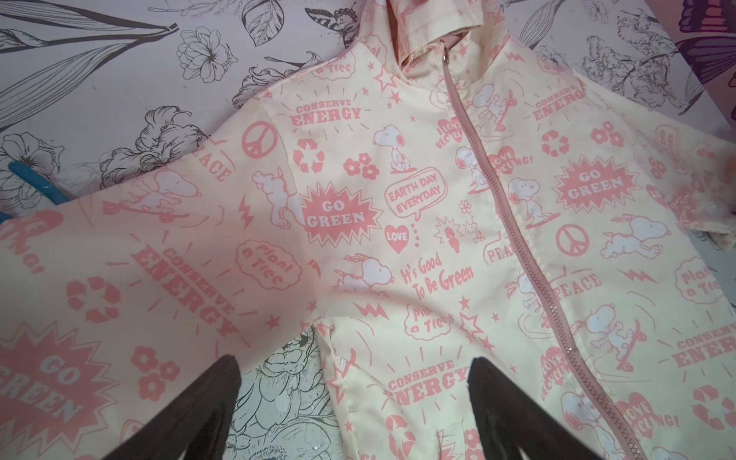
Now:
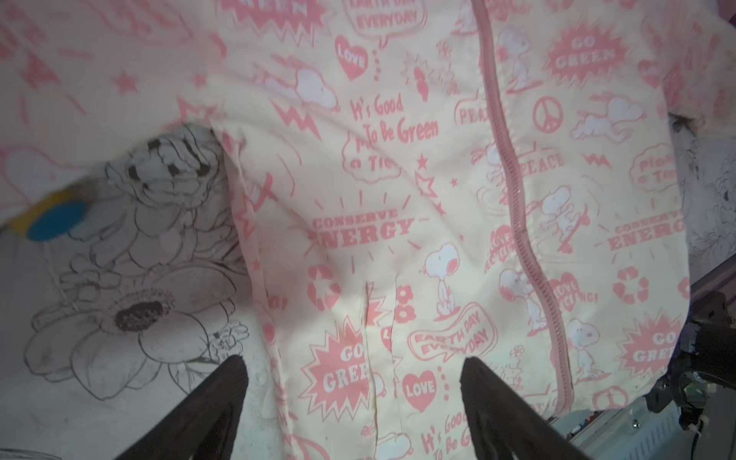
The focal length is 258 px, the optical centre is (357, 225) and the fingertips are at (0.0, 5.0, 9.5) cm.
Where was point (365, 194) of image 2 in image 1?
[424, 350]
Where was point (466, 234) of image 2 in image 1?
[516, 364]
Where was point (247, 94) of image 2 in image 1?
[337, 301]
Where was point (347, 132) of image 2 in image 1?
[406, 306]
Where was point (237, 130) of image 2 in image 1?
[328, 320]
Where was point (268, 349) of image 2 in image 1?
out of view
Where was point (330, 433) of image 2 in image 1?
out of view
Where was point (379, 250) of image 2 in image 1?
[443, 399]
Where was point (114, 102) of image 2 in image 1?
[265, 335]
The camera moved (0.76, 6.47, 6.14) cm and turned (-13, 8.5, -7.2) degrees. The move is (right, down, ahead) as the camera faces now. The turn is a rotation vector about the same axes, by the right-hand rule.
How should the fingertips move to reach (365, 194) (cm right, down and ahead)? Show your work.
In image 1: (424, 350)
Lens distortion: small, but non-square pixels can throw off triangulation
Depth by eye ≈ 15.8 cm
Right of the camera = (x - centre x) · depth / focal length = (365 - 357) · 15.8 / 258 = 0.5 cm
Down from the camera = (y - centre y) · depth / focal length = (194 - 225) · 15.8 / 258 = -1.9 cm
Offset = (right, down, depth) - fingertips = (0.5, -1.9, 15.8) - (0.0, 5.0, 9.5) = (0.5, -6.9, 6.3) cm
Between the fingers? no
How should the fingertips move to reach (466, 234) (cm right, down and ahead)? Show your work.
In image 1: (516, 364)
Lens distortion: small, but non-square pixels can throw off triangulation
Depth by eye ≈ 19.8 cm
Right of the camera = (x - centre x) · depth / focal length = (466 - 357) · 19.8 / 258 = 8.4 cm
Down from the camera = (y - centre y) · depth / focal length = (234 - 225) · 19.8 / 258 = 0.7 cm
Offset = (right, down, depth) - fingertips = (8.4, 0.7, 19.8) - (0.0, 5.0, 9.5) = (8.4, -4.3, 10.3) cm
Between the fingers? no
